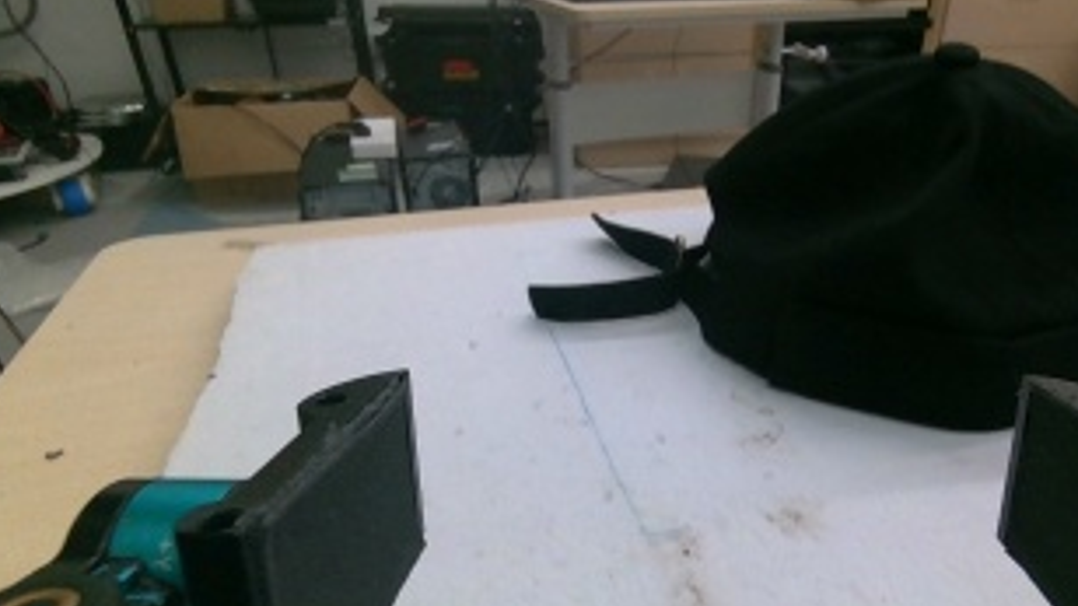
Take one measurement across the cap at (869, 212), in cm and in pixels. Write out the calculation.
Real size: about 14.0 cm
Edges: (814, 399), (916, 56)
Size in the image = sqrt((916 - 814)^2 + (399 - 56)^2) = 358 px
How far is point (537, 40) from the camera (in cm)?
256.6
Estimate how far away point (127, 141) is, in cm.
250.7
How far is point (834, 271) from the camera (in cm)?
25.9
